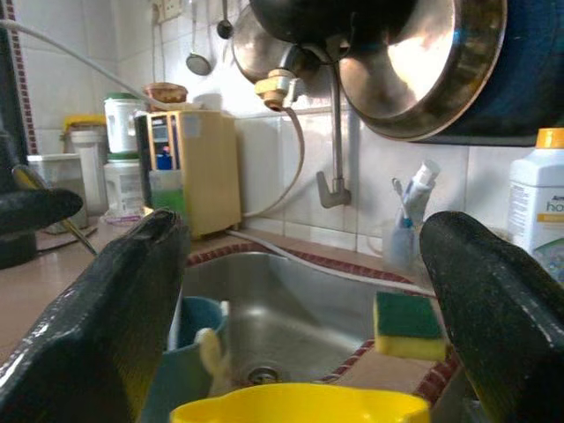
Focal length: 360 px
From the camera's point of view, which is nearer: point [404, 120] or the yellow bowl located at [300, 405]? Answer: the yellow bowl located at [300, 405]
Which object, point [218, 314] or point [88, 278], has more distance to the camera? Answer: point [218, 314]
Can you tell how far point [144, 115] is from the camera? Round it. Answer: roughly 84 cm
